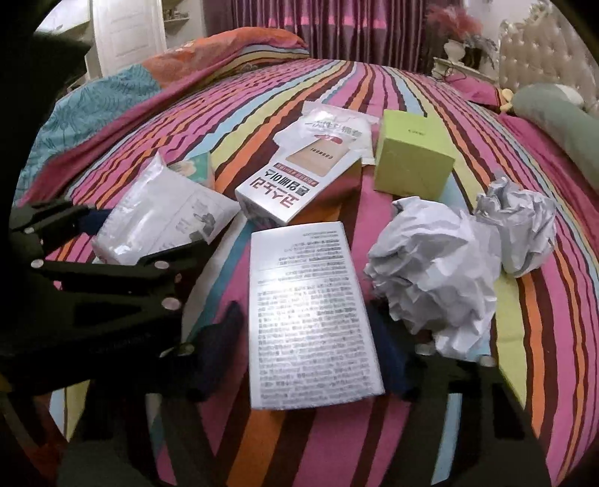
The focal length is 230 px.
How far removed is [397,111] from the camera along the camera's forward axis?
0.181 m

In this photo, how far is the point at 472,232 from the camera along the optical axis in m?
0.072

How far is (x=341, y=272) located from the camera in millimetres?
95

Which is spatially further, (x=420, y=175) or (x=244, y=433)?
(x=420, y=175)

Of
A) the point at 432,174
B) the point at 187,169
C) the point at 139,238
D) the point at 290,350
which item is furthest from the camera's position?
the point at 187,169

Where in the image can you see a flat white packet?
[337, 124]

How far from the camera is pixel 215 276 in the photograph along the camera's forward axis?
13.2 cm

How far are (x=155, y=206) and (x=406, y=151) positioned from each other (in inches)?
6.55

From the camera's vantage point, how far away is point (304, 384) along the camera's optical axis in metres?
0.068

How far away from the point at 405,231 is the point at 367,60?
8.944 ft

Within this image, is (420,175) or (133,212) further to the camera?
(420,175)

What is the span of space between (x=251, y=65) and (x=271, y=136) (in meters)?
0.734

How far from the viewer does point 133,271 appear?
7.0 cm

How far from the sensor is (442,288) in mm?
70

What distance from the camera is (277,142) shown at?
179 millimetres

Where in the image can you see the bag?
(157, 221)

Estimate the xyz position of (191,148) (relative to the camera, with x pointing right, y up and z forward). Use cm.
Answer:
(-14.1, 12.1, 24.4)

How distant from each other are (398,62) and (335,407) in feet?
9.200

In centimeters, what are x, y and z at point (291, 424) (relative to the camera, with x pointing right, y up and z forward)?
(-0.6, -8.0, 8.0)

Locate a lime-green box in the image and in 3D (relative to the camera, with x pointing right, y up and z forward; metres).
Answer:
[412,161], at (0.078, 0.061, 0.145)
